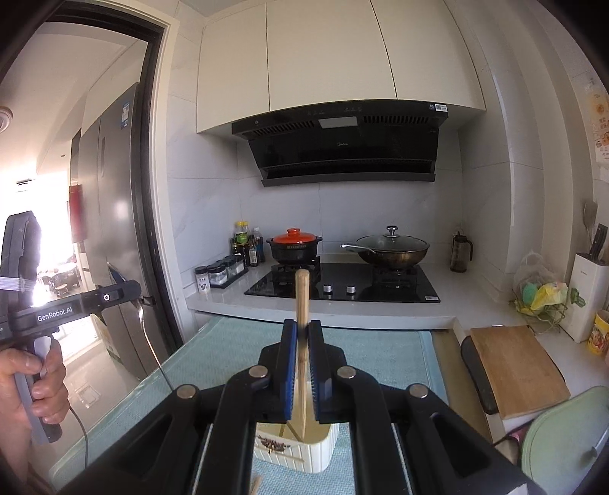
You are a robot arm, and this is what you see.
pixel column 275, row 364 depth value	0.086 m
pixel column 158, row 183 vs pixel column 274, row 248 closest	pixel column 158, row 183
nearest to cam (pixel column 302, row 136|pixel column 382, row 106)	pixel column 382, row 106
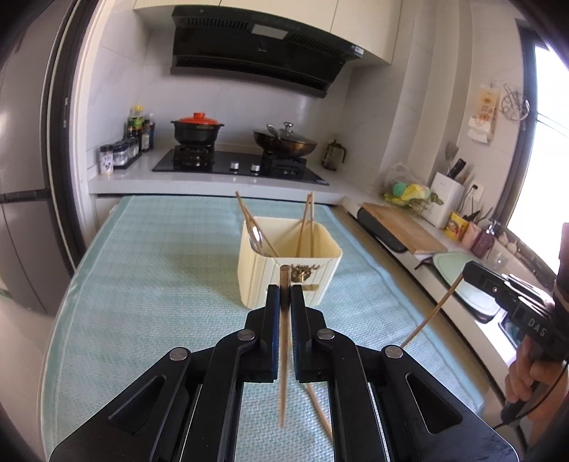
pixel column 373, row 158 depth value	1.004 m
pixel column 352, row 112 vs pixel column 216, row 270 closest	pixel column 216, row 270
nearest to cam (pixel column 373, row 262|pixel column 328, row 247)	pixel column 328, row 247
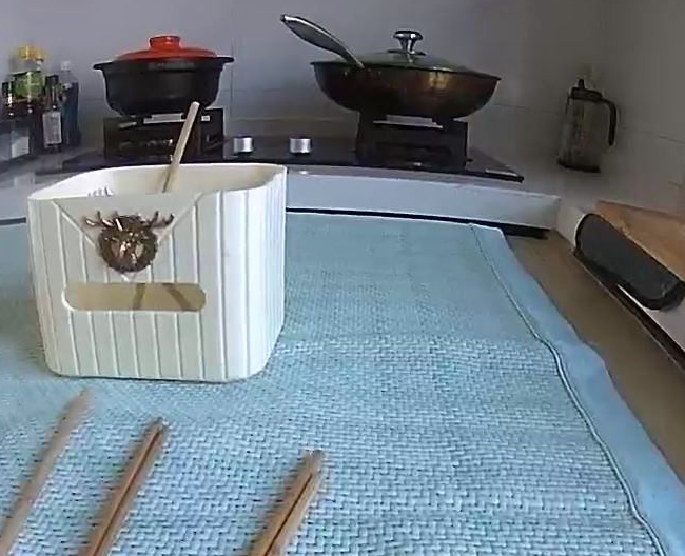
pixel column 615, row 12 depth value	1.195 m
pixel column 236, row 337 vs pixel column 347, row 14 closest	pixel column 236, row 337
nearest to cam (pixel column 112, row 494|pixel column 248, row 305)	pixel column 112, row 494
